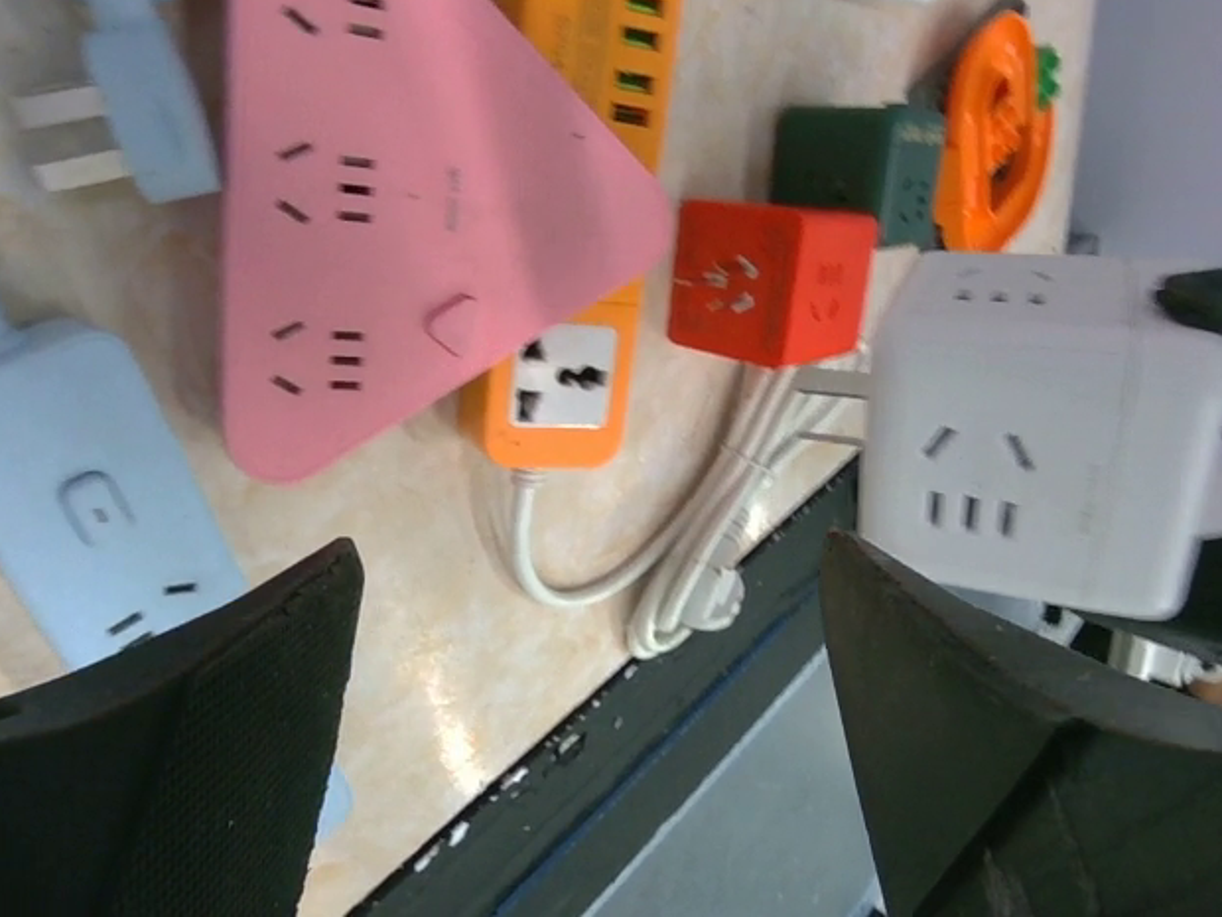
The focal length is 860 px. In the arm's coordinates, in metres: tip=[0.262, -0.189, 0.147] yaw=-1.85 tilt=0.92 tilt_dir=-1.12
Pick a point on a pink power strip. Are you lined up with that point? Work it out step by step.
Pink power strip: pixel (444, 208)
Spot straight below the gripper: (321, 432)
Offset right in the image: about 0.032 m
Offset up in the image: about 0.055 m
Image right, in the arm's axes = (cos(yaw), sin(yaw)) = (cos(-1.85), sin(-1.85)) = (-0.276, -0.961)
Image up, in the arm's axes = (-sin(yaw), cos(yaw)) = (0.961, -0.276)
Move = offset right * image right + offset up * image up = 0.032 * (-0.276, -0.961) + 0.055 * (0.961, -0.276) = (0.044, -0.046) m
New position = tip + move = (0.262, -0.189) + (0.044, -0.046) = (0.306, -0.235) m
Length of the move = sqrt(0.044^2 + (-0.046)^2) = 0.064 m
Lined up (within 0.02 m)? 0.064 >= 0.02, so no
